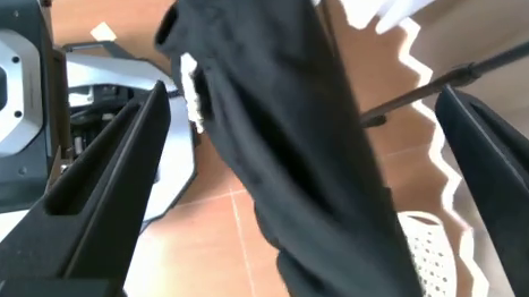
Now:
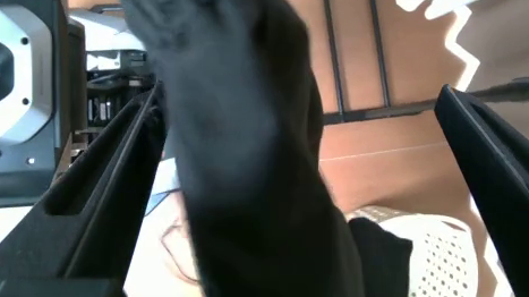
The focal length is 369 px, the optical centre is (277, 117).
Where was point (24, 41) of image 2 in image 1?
[15, 60]
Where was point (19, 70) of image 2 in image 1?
[11, 87]
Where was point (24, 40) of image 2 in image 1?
[15, 59]
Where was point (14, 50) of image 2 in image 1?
[6, 68]
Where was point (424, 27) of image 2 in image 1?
[380, 44]
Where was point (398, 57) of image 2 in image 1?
[359, 73]
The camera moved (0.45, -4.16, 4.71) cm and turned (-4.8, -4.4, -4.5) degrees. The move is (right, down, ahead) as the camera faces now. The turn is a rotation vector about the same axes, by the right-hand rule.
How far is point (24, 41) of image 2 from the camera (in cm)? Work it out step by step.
In image 1: (15, 60)
Lens distortion: small
Corrected for the turn = (15, 60) rotated by (4.8, 4.4, 4.5) degrees = (57, 13)
Shift in x = 57 - 24 = 33 px
Pixels from centre = 57 - 277 = -220 px
Depth = (focal length × move right - pixels from centre × move ahead) / shift = (369 × 0.45 - (-220) × 4.71) / 33 = (166.05 - (-1036.2)) / 33 = 1202.25 / 33 = 36.4 cm
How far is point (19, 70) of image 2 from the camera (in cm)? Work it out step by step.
In image 1: (11, 87)
Lens distortion: small
Corrected for the turn = (11, 87) rotated by (4.8, 4.4, 4.5) degrees = (53, 39)
Shift in x = 53 - 19 = 34 px
Pixels from centre = 53 - 277 = -224 px
Depth = (focal length × move right - pixels from centre × move ahead) / shift = (369 × 0.45 - (-224) × 4.71) / 34 = (166.05 - (-1055.04)) / 34 = 1221.09 / 34 = 35.9 cm
